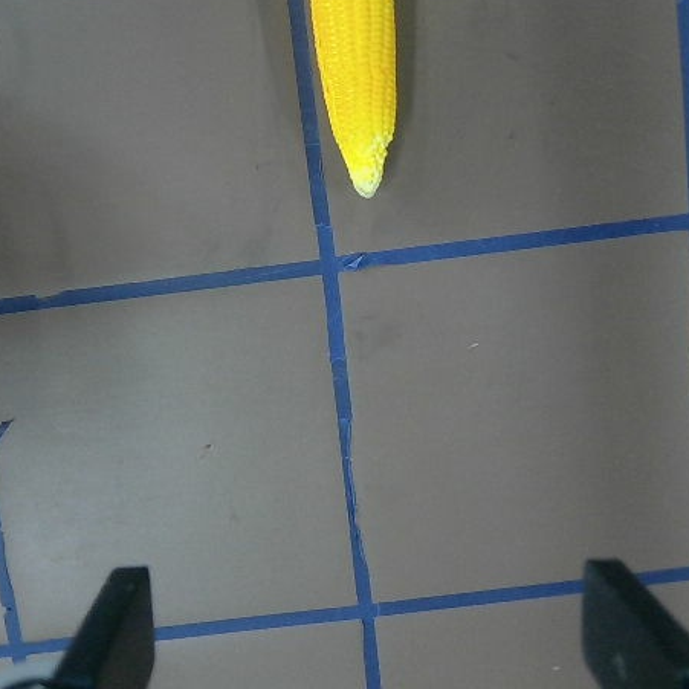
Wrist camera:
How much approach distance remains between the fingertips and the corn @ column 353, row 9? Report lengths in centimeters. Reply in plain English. Roughly 25.5cm.
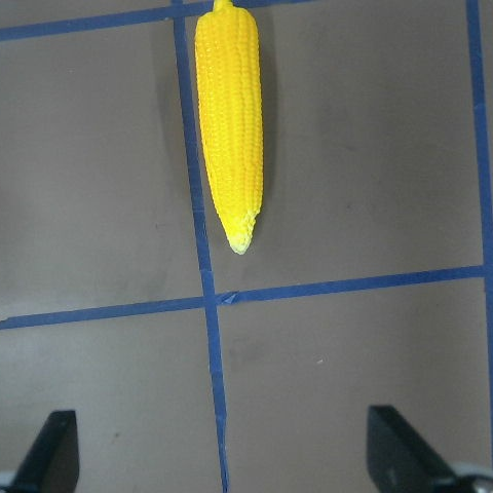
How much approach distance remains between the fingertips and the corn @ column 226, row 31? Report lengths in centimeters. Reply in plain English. Roughly 20.0cm.
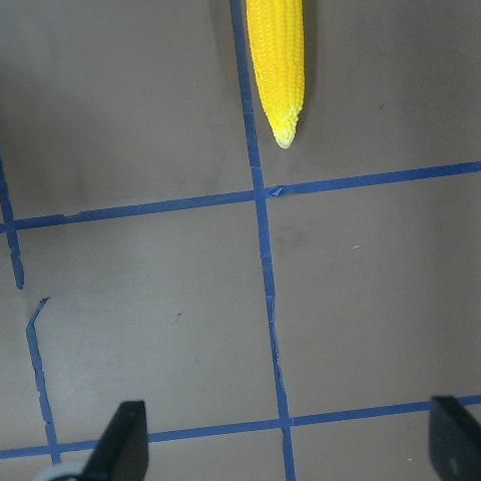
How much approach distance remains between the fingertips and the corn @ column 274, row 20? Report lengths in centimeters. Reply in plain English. Roughly 24.7cm.
